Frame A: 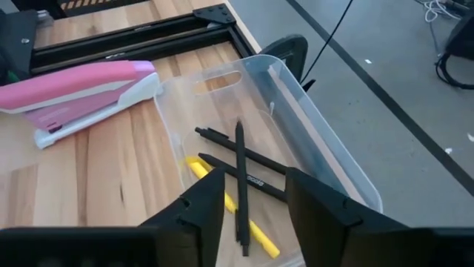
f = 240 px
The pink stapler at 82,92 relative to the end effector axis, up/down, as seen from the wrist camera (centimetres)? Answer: up: 0.5
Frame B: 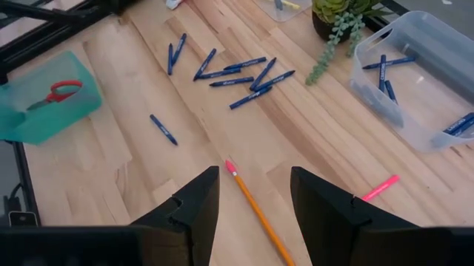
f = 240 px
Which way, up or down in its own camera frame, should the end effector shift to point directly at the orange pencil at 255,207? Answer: down
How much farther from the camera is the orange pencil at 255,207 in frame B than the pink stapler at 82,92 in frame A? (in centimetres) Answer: 9.5
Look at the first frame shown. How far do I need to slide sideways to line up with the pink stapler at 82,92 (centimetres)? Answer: left: 18.7
